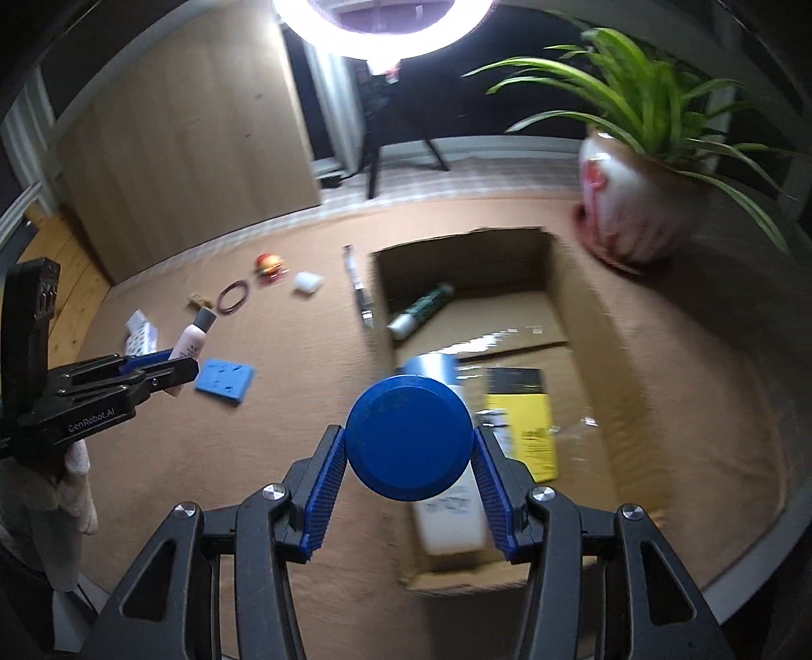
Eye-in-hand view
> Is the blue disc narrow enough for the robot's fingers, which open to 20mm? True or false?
False.
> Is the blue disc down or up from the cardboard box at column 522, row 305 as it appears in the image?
down
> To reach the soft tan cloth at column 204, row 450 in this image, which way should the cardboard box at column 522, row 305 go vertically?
down
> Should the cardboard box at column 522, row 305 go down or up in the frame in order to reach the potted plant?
up
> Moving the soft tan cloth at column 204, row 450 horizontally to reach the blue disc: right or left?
right
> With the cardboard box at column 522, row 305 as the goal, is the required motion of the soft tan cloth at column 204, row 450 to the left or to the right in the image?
right
